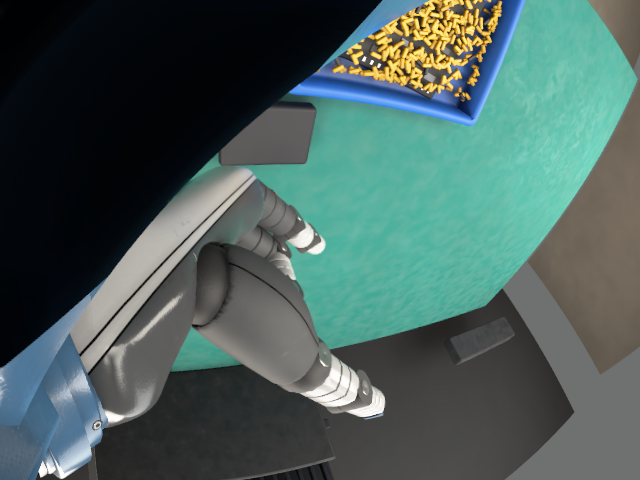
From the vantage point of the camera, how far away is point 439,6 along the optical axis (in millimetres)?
322

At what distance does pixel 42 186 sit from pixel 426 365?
202.2 cm

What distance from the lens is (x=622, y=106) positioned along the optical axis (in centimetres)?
62.4

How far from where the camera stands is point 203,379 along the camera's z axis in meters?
0.979

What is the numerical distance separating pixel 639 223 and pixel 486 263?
281.9 centimetres

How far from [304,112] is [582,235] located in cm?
383.0

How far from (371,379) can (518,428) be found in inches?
46.16

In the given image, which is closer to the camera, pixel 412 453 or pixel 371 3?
pixel 371 3

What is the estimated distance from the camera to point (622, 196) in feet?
6.508

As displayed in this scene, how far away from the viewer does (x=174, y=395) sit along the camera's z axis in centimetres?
90.3

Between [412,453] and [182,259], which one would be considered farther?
[412,453]

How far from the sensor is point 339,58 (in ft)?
1.234

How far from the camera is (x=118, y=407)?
60 mm

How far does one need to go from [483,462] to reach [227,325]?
2.039 m

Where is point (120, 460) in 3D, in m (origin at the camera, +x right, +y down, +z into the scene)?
(-0.701, 0.775, 0.661)

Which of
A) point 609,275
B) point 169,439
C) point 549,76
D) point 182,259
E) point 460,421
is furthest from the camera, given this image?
point 609,275

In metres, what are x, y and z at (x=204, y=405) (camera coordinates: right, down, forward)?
(-0.423, 0.606, 0.908)

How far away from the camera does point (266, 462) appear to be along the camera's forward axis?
807 millimetres

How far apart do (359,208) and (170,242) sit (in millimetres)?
566

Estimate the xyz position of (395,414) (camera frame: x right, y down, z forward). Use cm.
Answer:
(43.5, 100.5, 145.9)

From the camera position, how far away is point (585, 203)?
247.4 centimetres

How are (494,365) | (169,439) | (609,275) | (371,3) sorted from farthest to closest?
(609,275)
(494,365)
(169,439)
(371,3)

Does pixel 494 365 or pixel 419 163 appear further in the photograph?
pixel 494 365
